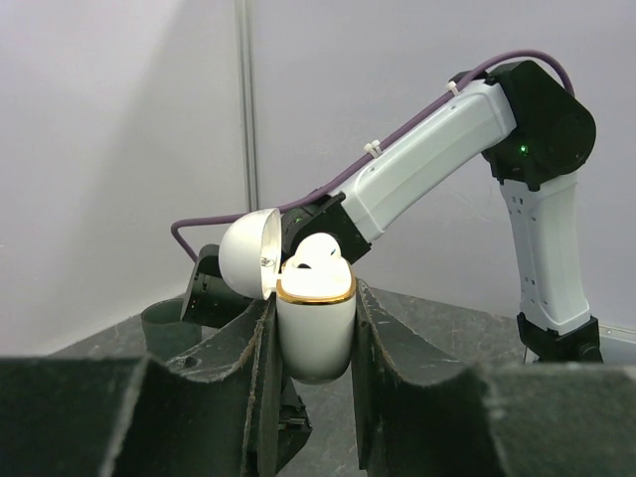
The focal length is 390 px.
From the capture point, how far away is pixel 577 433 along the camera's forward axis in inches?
1.20

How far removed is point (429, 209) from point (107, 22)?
722 mm

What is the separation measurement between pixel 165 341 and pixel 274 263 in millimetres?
539

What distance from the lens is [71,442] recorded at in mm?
30

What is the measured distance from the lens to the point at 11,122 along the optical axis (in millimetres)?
599

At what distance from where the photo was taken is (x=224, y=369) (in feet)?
0.235

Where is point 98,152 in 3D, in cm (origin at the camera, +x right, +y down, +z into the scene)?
(-41.9, -16.3, 72.0)

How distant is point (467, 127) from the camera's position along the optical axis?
0.345 m

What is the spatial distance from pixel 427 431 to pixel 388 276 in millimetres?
905

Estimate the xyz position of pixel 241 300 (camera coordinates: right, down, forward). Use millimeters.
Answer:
(-69, 51, 329)

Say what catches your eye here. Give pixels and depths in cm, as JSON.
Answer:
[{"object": "white charging case", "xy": [316, 333], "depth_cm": 10.4}]

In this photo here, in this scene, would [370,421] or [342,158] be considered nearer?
[370,421]

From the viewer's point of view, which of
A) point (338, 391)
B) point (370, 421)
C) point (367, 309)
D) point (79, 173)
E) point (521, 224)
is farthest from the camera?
point (79, 173)

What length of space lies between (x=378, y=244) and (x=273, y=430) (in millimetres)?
850

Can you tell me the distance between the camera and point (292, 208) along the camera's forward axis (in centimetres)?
37.0

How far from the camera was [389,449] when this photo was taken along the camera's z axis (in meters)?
0.067

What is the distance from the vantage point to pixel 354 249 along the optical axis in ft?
1.111

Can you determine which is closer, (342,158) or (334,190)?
(334,190)
